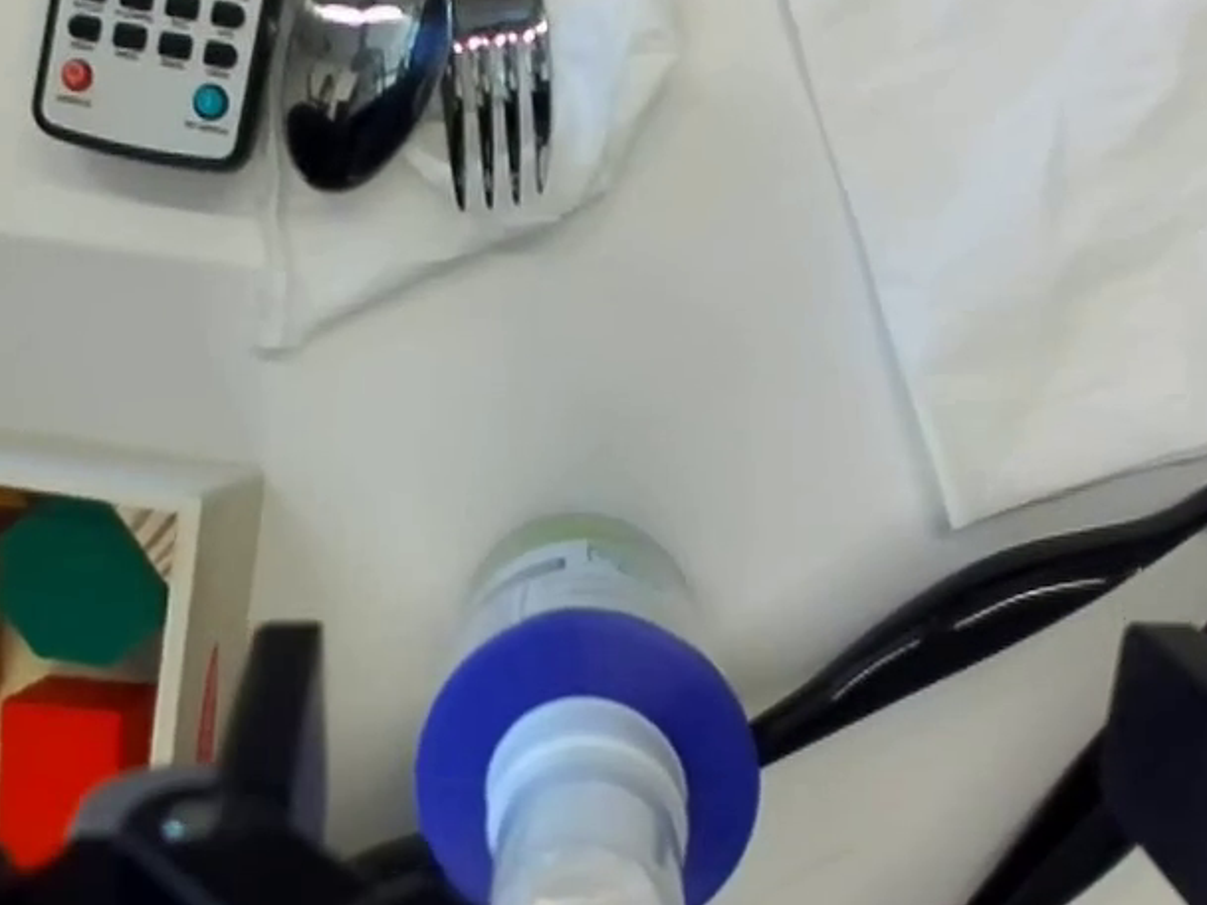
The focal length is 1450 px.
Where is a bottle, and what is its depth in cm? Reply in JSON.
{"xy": [591, 779], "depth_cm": 18.4}
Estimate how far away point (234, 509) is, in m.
0.331
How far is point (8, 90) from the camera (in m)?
0.350
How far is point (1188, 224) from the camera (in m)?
0.331
